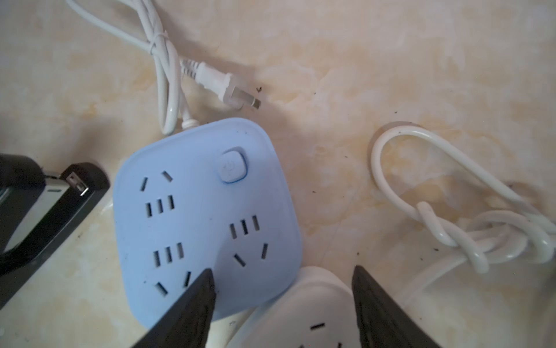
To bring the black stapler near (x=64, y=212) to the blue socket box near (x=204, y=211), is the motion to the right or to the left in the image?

right

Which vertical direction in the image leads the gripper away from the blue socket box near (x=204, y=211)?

down

